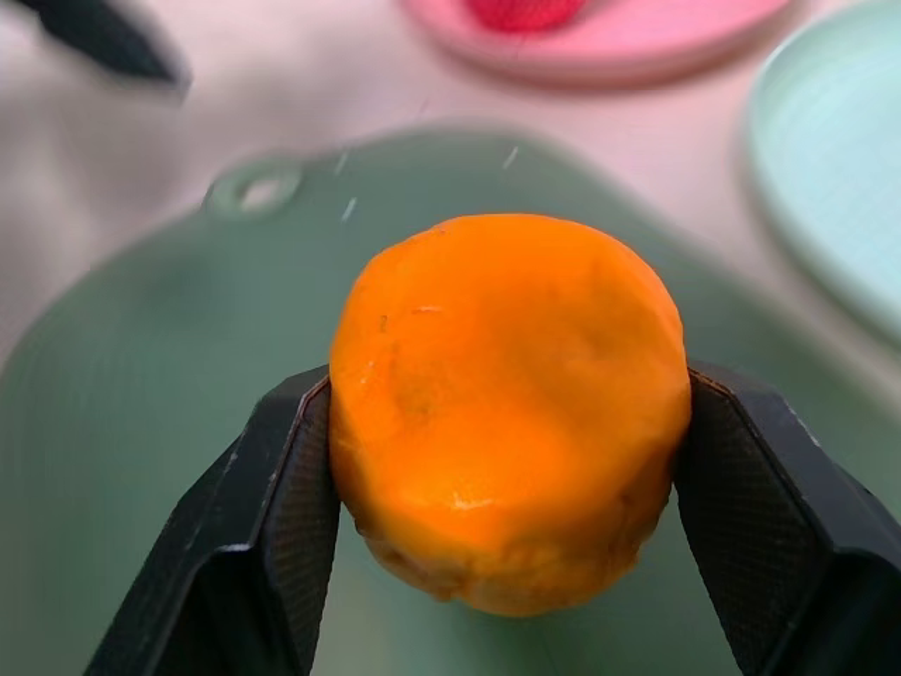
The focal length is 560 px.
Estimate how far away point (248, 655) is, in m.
0.061
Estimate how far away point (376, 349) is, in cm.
7.8
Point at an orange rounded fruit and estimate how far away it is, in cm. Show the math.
Location: (511, 411)
Opposite edges: (330, 415), (689, 415)
Apparent size = 689 - 330 = 359 px
True size ≈ 5.0 cm
Distance = focal length * true size / apparent size = 560 * 5.0 / 359 = 7.8 cm
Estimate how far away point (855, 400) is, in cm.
13.5
